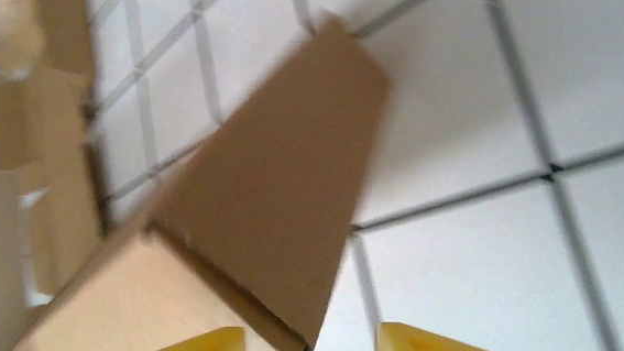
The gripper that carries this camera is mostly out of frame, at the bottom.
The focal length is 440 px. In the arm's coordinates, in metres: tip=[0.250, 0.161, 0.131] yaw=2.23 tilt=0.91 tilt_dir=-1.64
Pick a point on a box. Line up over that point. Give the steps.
Box: pixel (237, 243)
Going straight down, the gripper lands at: (511, 286)
Gap right in the picture ≈ -0.021 m
Gap up in the picture ≈ 0.022 m
Picture right, in the arm's axes = (cos(yaw), sin(yaw)) = (cos(2.23), sin(2.23)) = (-0.612, 0.790)
Picture up, in the arm's axes = (-sin(yaw), cos(yaw)) = (-0.790, -0.612)
Move = gap right × picture right + gap up × picture up = -0.021 × (-0.612, 0.790) + 0.022 × (-0.790, -0.612) = (-0.005, -0.030) m
Goal = tip + move = (0.250, 0.161) + (-0.005, -0.030) = (0.245, 0.131) m
Length of the move = √((-0.005)² + (-0.030)²) = 0.030 m
Lined up before the move (within 0.02 m)? 0.030 ≥ 0.02, so no
